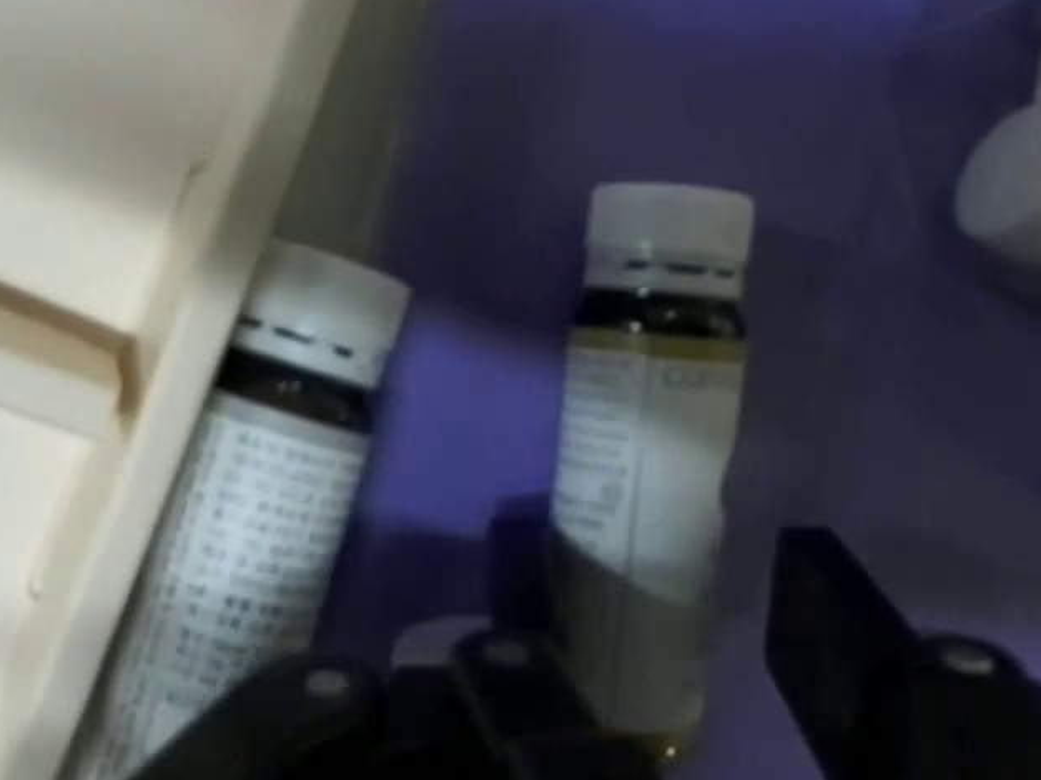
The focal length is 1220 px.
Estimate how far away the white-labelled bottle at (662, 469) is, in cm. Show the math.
Actual size ≈ 2.1 cm
Opposite edges: (558, 456), (723, 478)
Size in the image = √((723 - 558)² + (478 - 456)²) = 166 px
Distance = focal length · actual size / size in the image = 1220 · 2.1 / 166 = 15.4 cm
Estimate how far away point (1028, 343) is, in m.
0.207
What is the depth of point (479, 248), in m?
0.173
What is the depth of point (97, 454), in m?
0.153
